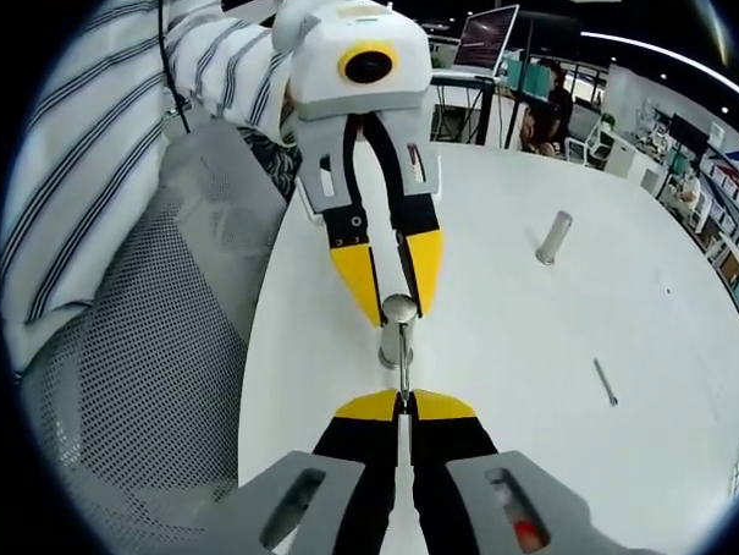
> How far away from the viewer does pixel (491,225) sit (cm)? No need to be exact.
30 cm
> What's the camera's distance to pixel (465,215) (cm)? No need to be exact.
32 cm
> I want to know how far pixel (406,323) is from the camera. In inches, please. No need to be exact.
6 in
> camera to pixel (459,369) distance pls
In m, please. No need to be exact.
0.18 m
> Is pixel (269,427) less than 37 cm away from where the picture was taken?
yes
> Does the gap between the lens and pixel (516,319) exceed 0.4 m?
no
